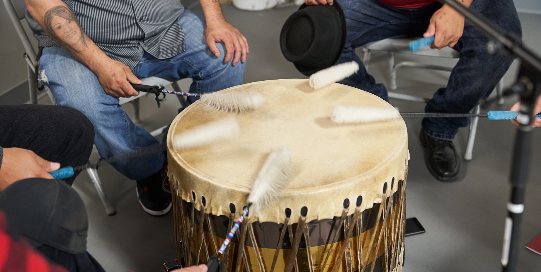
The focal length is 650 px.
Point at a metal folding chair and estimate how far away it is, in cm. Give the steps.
Pixel: (424, 52)
Edges: (377, 41), (478, 118)
Size in pixels = √((478 − 377)² + (118 − 41)²) = 127 px
Physical size ≈ 38.8 cm
Distance = focal length × physical size / size in pixels = 650 × 38.8 / 127 = 198.6 cm
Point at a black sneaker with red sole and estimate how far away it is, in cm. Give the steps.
Pixel: (155, 193)
Edges: (153, 174), (156, 216)
Size in pixels = √((156 − 153)² + (216 − 174)²) = 42 px
Physical size ≈ 12.4 cm
Distance = focal length × physical size / size in pixels = 650 × 12.4 / 42 = 191.9 cm
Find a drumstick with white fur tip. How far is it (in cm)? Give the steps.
Pixel: (213, 98)
Edges: (131, 85), (262, 104)
Size in pixels = √((262 − 131)² + (104 − 85)²) = 132 px
Physical size ≈ 29.9 cm
Distance = focal length × physical size / size in pixels = 650 × 29.9 / 132 = 147.2 cm
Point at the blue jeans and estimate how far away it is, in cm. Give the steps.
Pixel: (108, 107)
Edges: (57, 104), (242, 63)
Size in pixels = √((242 − 57)² + (104 − 63)²) = 189 px
Physical size ≈ 54.0 cm
Distance = focal length × physical size / size in pixels = 650 × 54.0 / 189 = 185.7 cm
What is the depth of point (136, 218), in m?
1.93
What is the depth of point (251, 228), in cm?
129.9
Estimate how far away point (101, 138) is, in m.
1.81
